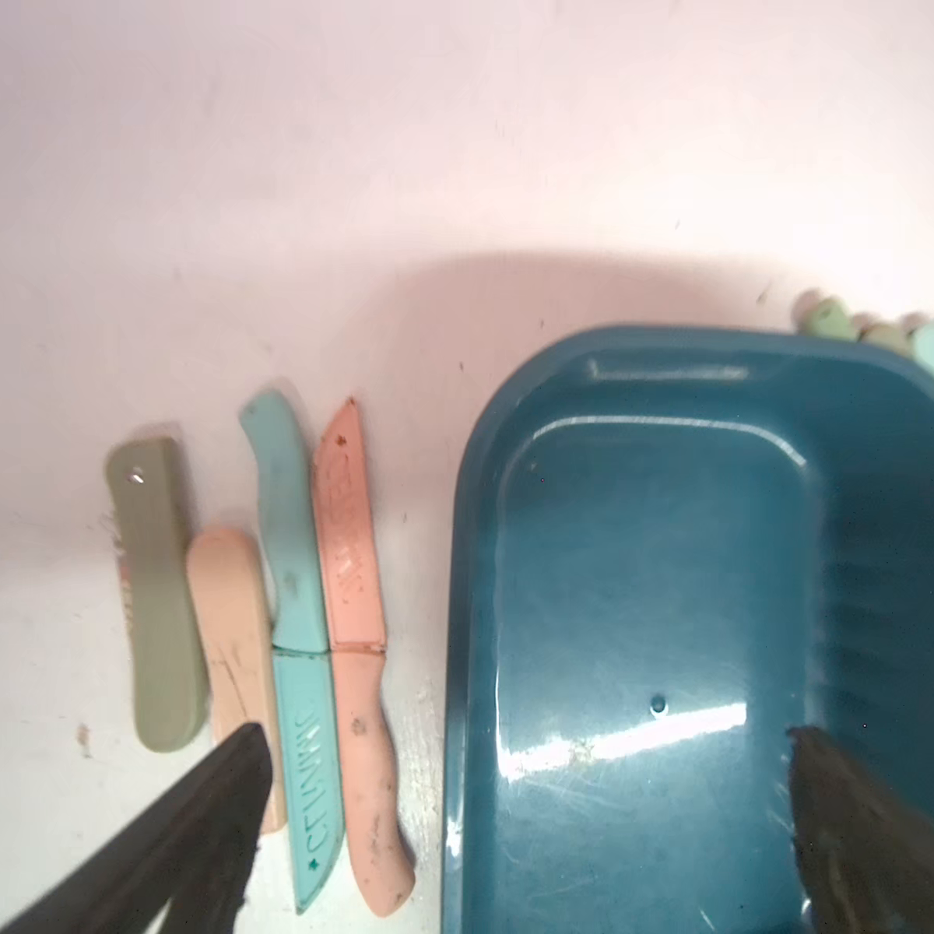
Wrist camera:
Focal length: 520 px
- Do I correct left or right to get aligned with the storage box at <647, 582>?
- right
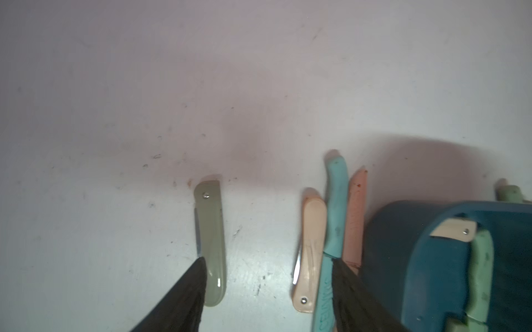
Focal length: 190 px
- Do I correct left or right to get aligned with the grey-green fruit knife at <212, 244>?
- left
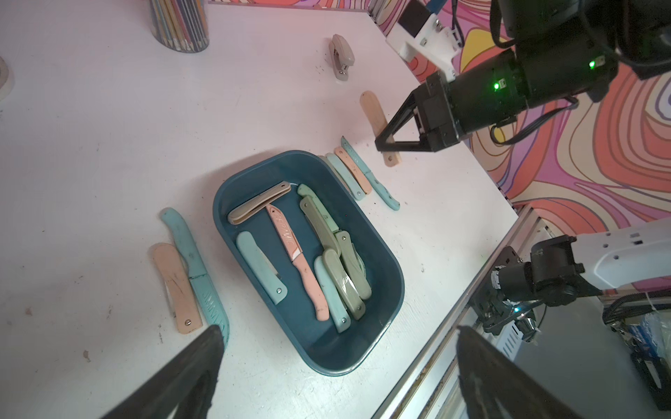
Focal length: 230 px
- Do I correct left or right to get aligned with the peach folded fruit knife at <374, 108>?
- right
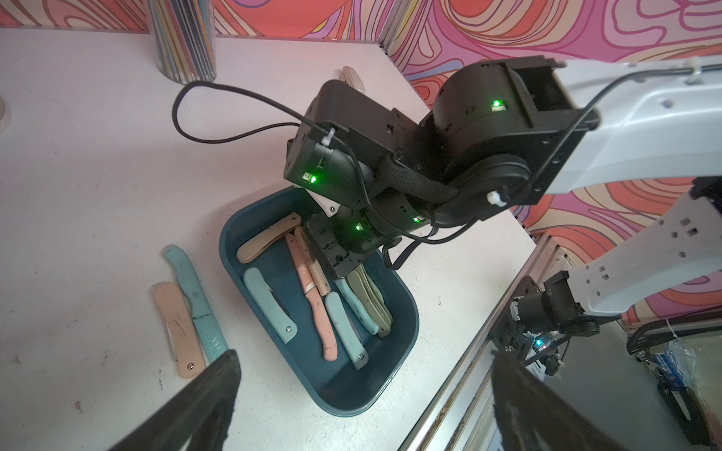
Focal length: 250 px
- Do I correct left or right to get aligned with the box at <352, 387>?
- left
